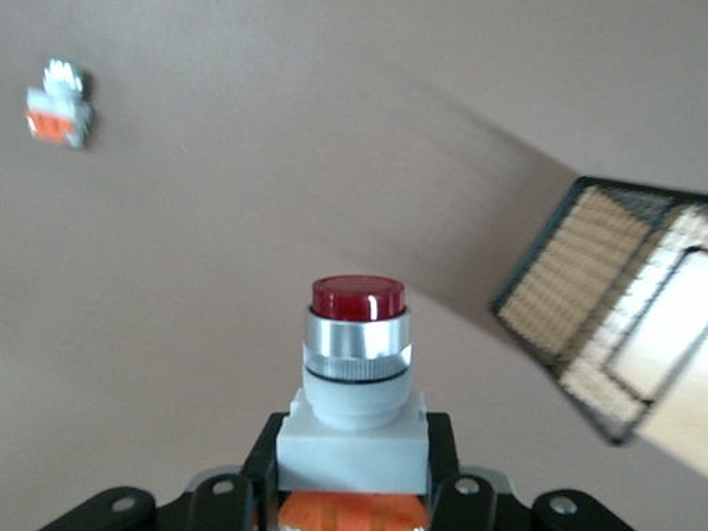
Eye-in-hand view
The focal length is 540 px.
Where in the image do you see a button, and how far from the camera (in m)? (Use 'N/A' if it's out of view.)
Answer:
(354, 378), 0.130 meters
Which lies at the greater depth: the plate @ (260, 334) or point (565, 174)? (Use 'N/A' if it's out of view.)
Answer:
N/A
